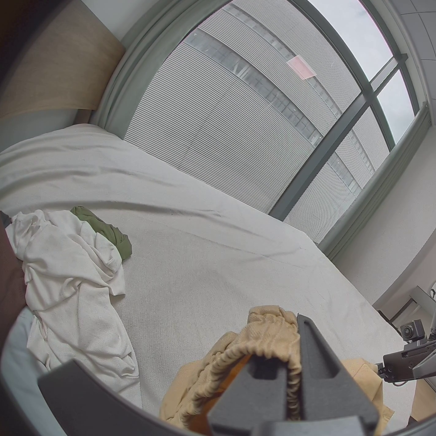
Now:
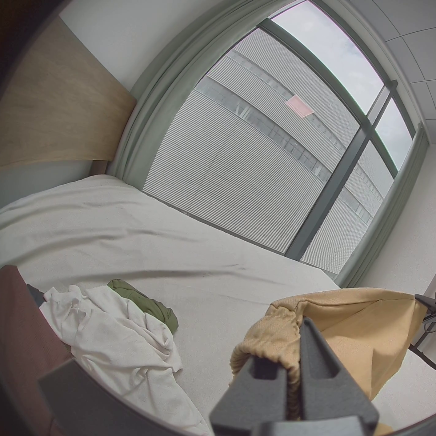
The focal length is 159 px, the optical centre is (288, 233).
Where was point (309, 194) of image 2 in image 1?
[298, 153]
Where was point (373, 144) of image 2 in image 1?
[372, 111]
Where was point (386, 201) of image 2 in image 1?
[377, 173]
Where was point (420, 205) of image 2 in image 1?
[412, 182]
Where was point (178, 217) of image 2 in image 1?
[158, 164]
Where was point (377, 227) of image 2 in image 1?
[366, 197]
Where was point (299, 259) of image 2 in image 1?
[283, 219]
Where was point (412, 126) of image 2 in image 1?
[416, 103]
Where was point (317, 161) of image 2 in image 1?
[310, 119]
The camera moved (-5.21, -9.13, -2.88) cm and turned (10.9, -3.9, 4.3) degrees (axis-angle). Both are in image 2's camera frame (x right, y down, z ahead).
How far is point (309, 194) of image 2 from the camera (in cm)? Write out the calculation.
Match in image 1: (298, 153)
Lens distortion: too large to triangulate
Depth ≈ 146.4 cm
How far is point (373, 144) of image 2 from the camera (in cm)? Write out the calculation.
Match in image 1: (372, 111)
Lens distortion: too large to triangulate
Depth ≈ 155.4 cm
